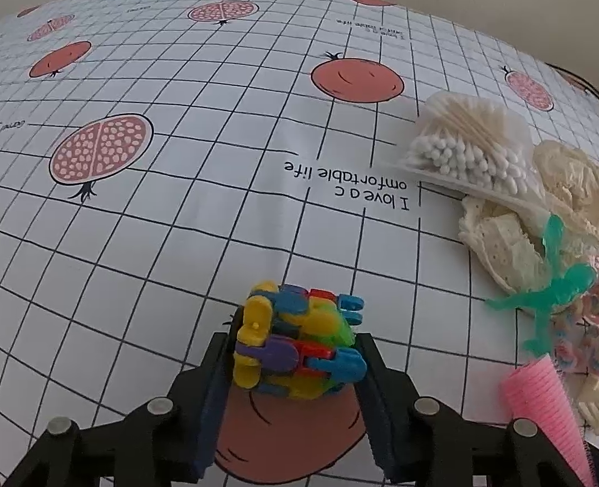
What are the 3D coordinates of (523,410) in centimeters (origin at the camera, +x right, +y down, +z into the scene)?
(9.3, 6.7, 10.7)

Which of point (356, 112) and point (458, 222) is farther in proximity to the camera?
point (356, 112)

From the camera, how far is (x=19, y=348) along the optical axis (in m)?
0.115

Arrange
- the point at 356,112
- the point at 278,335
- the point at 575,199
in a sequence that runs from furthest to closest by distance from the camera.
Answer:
the point at 356,112
the point at 575,199
the point at 278,335

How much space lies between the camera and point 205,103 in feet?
0.662

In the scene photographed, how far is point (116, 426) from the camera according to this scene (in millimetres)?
69

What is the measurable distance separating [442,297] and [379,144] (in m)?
0.097

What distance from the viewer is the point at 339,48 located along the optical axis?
0.252 meters

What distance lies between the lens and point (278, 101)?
0.676ft

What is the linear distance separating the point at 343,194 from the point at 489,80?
221 millimetres

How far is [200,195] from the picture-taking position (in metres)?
0.164

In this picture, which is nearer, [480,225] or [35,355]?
[35,355]

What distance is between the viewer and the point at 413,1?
1.250ft

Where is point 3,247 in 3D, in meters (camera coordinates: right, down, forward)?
(-0.167, 0.000, 0.140)

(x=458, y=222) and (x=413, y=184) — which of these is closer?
(x=458, y=222)

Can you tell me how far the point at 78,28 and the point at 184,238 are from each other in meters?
0.348

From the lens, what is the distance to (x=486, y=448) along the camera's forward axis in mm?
63

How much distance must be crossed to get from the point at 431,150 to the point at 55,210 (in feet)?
0.672

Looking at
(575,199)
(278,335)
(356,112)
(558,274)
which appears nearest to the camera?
(278,335)

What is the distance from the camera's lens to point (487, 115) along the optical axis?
0.169m

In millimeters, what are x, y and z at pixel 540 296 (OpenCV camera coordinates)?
(113, 24, 129)

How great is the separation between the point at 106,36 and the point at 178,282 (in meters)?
0.296

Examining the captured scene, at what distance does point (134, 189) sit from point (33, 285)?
0.244ft
